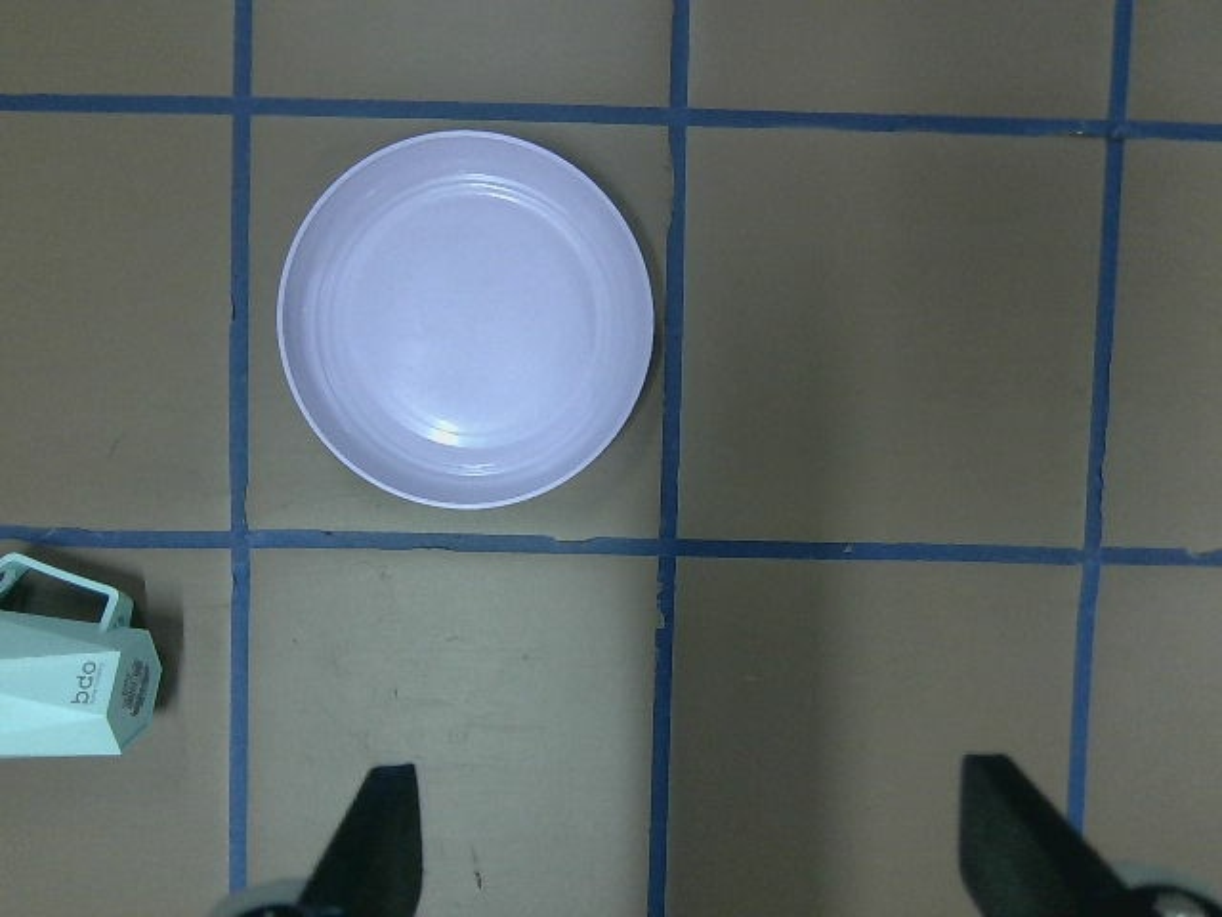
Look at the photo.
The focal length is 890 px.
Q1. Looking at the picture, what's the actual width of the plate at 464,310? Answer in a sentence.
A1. The true width of the plate at 464,310 is 20.2 cm.

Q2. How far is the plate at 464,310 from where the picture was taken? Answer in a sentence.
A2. From the lens, the plate at 464,310 is about 49.4 cm away.

